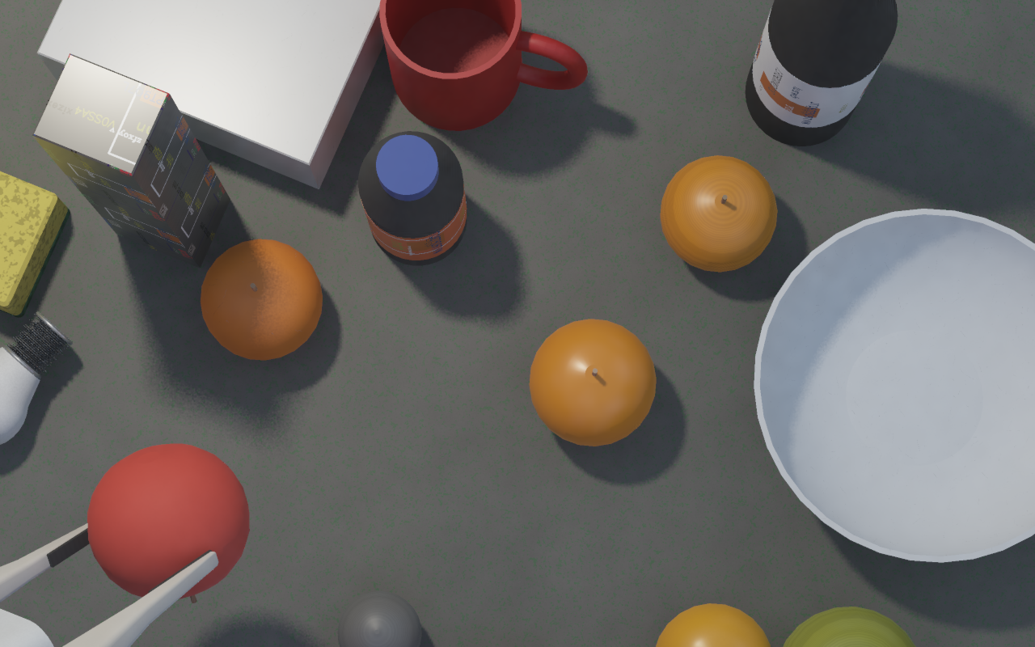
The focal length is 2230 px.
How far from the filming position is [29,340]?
3.789 ft

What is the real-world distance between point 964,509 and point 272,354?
0.37 meters

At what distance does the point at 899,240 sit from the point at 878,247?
0.45 inches

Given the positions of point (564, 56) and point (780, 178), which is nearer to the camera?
point (564, 56)

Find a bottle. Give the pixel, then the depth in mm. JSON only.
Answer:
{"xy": [413, 197], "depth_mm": 1087}

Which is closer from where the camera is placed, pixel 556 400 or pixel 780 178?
pixel 556 400

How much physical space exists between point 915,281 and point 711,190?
0.12 meters

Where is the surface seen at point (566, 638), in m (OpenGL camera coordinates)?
(0.025, -0.164, -1.160)

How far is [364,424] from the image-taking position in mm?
1179

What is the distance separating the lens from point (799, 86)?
1.10 metres

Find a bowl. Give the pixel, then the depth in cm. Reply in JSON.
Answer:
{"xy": [907, 384], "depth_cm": 117.8}

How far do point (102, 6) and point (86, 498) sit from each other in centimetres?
25.8

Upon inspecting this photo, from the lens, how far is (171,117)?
3.324ft

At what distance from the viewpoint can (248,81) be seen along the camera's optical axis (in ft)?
3.79

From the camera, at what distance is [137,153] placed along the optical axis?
0.99 m

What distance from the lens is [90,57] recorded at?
1.16 meters

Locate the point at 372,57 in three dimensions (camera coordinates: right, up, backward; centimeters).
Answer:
(-7.8, 14.3, -119.6)

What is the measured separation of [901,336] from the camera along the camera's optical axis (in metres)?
1.18

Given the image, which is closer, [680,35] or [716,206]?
[716,206]
